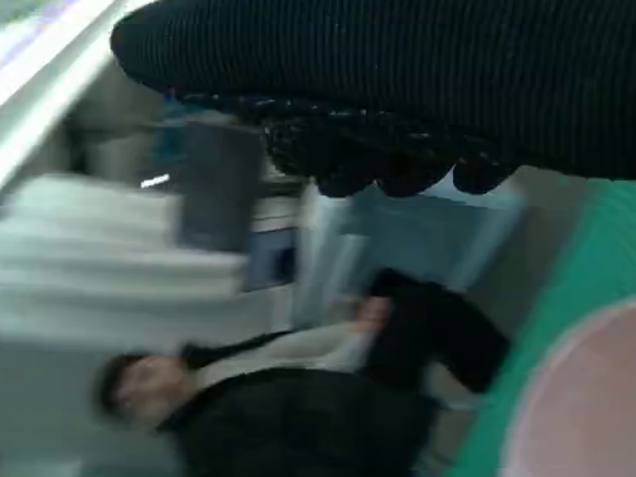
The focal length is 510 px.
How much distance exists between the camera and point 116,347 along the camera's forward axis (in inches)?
124.36

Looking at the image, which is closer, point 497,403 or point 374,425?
point 497,403

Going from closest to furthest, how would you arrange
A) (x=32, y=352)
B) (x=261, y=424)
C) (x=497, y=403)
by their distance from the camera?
(x=497, y=403) → (x=261, y=424) → (x=32, y=352)

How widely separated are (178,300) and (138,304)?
0.827ft

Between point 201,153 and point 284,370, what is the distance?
1031 millimetres

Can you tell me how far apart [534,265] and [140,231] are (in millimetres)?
2919

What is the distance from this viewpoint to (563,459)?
24.5 centimetres

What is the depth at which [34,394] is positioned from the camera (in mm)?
3435

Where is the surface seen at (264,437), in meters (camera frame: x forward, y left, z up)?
(1.158, 0.121, -0.454)

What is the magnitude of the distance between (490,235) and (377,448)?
3.672 feet

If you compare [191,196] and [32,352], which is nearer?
[191,196]

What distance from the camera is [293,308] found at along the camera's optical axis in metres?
1.78

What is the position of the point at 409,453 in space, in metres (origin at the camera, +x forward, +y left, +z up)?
(1.186, -0.218, -0.511)

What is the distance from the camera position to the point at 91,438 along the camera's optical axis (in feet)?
12.72

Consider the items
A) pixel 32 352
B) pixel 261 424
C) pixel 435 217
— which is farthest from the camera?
pixel 32 352

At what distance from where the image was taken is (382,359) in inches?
50.86

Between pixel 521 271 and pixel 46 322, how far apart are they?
2756mm

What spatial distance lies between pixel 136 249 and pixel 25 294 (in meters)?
0.73

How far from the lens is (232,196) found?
82.09 inches

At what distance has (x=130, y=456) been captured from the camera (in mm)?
4132

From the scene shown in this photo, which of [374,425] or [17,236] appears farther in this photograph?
[17,236]

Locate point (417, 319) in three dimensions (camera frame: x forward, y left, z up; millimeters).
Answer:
(1288, -255, -209)

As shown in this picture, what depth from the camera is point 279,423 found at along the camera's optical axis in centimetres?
117.8
